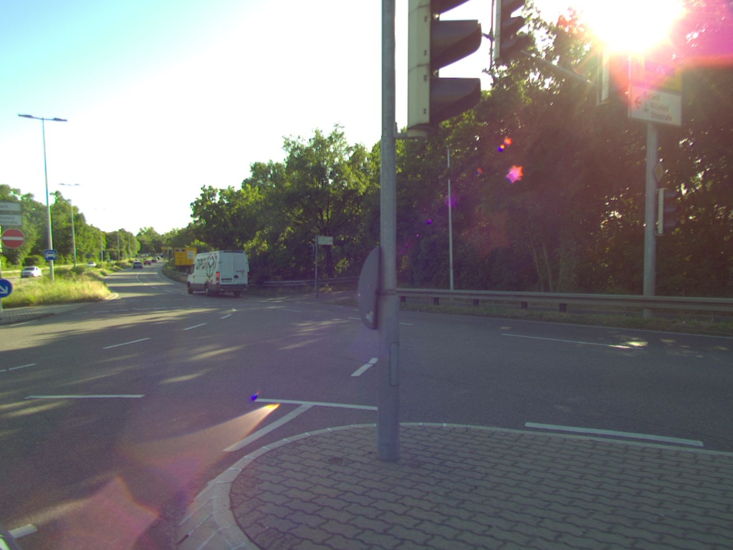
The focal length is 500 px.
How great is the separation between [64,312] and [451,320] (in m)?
14.4

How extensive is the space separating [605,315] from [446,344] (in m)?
6.17

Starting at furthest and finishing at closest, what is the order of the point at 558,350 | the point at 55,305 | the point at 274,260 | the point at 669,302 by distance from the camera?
the point at 274,260
the point at 55,305
the point at 669,302
the point at 558,350

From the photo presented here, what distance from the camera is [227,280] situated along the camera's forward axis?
26.8 metres

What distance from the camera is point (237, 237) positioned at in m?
51.2

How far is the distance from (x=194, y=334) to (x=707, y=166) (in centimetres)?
1520

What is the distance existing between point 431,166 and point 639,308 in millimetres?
13352

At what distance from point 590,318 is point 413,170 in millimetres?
14232

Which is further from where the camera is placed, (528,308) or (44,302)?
(44,302)

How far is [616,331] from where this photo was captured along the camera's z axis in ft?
37.1

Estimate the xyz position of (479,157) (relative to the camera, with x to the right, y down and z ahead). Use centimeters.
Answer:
(406, -408, 1778)

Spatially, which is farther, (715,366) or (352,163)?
(352,163)

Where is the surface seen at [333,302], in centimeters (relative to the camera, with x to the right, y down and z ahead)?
(-155, 127, 2343)

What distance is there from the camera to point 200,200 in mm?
46702

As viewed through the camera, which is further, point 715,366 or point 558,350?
point 558,350

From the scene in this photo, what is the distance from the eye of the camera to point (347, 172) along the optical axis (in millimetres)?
30208

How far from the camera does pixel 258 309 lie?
18922mm

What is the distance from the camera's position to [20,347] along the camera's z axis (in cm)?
1053

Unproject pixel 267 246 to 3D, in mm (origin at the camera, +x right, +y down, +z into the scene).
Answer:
(-7138, -2037, 36259)

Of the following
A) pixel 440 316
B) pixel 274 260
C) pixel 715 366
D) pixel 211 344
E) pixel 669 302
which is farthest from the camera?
pixel 274 260

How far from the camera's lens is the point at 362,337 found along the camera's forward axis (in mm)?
10813

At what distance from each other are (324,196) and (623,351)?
23.7m

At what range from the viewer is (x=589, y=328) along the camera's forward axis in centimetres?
1200
